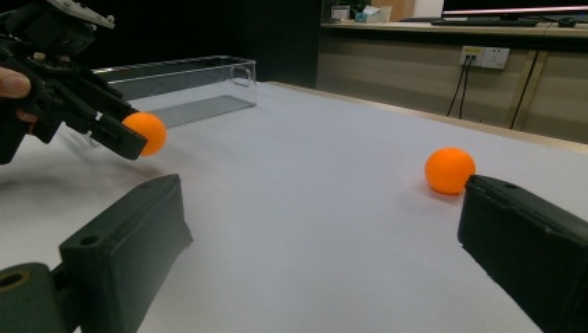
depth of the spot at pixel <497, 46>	1.210m
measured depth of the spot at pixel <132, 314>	0.062m
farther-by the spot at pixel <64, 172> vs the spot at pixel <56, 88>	0.071m
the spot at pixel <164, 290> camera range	0.177m
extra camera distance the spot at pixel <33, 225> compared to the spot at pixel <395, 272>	0.047m
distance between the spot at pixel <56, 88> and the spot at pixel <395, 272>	0.286m
